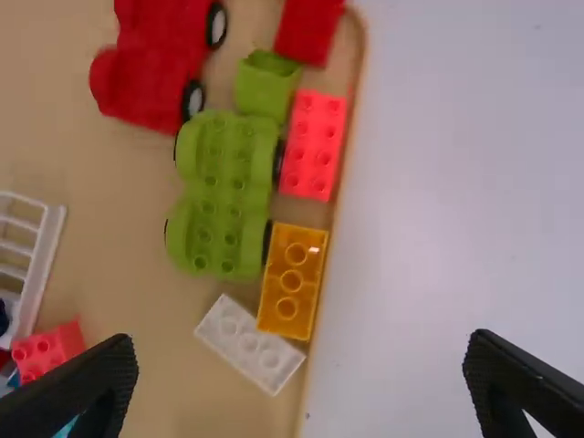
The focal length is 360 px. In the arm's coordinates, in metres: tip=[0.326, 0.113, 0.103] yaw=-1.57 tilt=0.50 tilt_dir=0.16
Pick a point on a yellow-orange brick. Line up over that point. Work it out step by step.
Yellow-orange brick: at (292, 278)
Spot straight below the gripper: (317, 290)
Error right in the picture ≈ -0.015 m
Error up in the picture ≈ 0.006 m
Picture right, in the arm's axes = (cos(yaw), sin(yaw)) = (cos(-1.57), sin(-1.57)) = (0.001, -1.000)
Picture up, in the arm's axes = (-sin(yaw), cos(yaw)) = (1.000, 0.001)
Move = error right × picture right + error up × picture up = -0.015 × (0.001, -1.000) + 0.006 × (1.000, 0.001) = (0.006, 0.015) m
Goal = tip + move = (0.326, 0.113) + (0.006, 0.015) = (0.332, 0.128) m
Length of the move = √(0.006² + 0.015²) = 0.016 m
Lined up already (within 0.02 m)? 0.016 < 0.02, so yes
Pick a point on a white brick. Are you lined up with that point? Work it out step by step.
White brick: at (248, 342)
Spot straight below the gripper: (317, 290)
Error right in the picture ≈ -0.043 m
Error up in the picture ≈ -0.034 m
Picture right, in the arm's axes = (cos(yaw), sin(yaw)) = (cos(-1.57), sin(-1.57)) = (0.001, -1.000)
Picture up, in the arm's axes = (-sin(yaw), cos(yaw)) = (1.000, 0.001)
Move = error right × picture right + error up × picture up = -0.043 × (0.001, -1.000) + (-0.034) × (1.000, 0.001) = (-0.034, 0.043) m
Goal = tip + move = (0.326, 0.113) + (-0.034, 0.043) = (0.292, 0.156) m
Length of the move = √((-0.034)² + 0.043²) = 0.055 m
Lined up (within 0.02 m)? 0.055 ≥ 0.02, so no
